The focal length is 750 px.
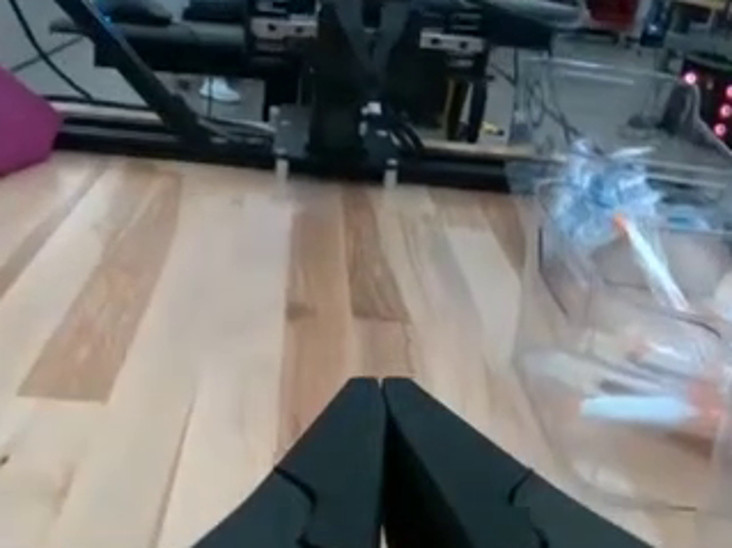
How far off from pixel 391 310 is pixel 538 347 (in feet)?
0.331

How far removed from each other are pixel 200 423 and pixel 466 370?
16.6cm

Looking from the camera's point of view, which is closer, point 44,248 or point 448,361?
point 448,361

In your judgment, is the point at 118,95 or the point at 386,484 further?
the point at 118,95

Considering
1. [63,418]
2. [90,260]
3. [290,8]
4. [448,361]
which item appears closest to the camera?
[63,418]

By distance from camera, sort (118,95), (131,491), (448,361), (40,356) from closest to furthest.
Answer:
1. (131,491)
2. (40,356)
3. (448,361)
4. (118,95)

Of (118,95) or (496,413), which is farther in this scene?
(118,95)

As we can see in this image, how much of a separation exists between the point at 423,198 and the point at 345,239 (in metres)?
0.148

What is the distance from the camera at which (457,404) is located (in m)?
0.416

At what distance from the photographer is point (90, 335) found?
0.423m

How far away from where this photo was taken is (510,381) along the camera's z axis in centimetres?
44.4

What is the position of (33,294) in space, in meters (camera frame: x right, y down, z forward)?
(-0.210, 0.013, 0.455)

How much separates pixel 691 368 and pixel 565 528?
39.7 cm

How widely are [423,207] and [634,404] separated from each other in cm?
33.3

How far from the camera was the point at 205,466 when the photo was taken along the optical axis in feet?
1.105

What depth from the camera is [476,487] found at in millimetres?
72

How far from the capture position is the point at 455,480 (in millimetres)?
73

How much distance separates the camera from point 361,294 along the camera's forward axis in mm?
520

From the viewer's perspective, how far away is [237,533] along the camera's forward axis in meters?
0.062

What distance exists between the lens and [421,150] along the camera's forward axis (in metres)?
0.781

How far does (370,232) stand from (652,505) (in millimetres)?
332

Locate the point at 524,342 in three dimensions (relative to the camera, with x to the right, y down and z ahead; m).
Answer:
(0.096, 0.042, 0.463)

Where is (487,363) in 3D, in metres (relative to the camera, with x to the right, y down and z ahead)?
(0.073, 0.055, 0.459)
